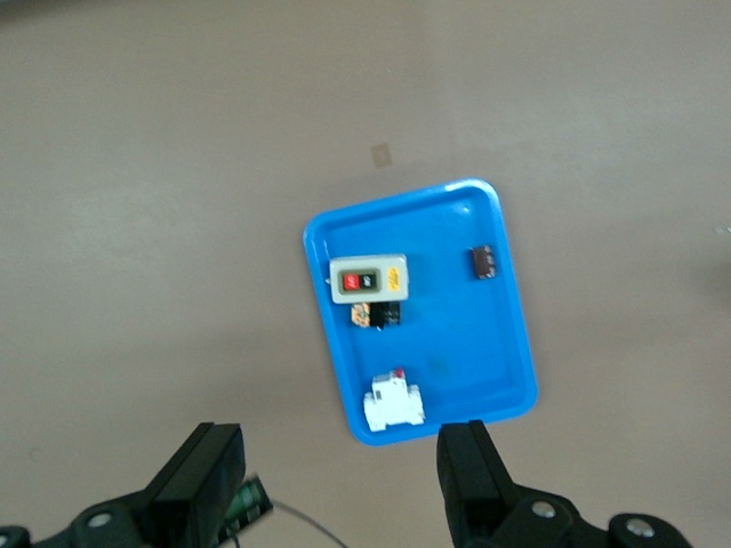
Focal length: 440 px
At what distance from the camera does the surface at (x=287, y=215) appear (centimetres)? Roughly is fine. About 62 centimetres.
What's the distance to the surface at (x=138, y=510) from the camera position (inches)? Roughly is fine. About 5 inches.
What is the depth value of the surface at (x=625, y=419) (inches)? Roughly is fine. About 25 inches.
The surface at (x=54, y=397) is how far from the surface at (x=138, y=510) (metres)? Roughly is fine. About 0.67 metres.
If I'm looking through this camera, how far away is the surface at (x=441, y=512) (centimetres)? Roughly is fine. About 66 centimetres.
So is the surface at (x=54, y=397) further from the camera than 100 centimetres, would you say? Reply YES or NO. NO.
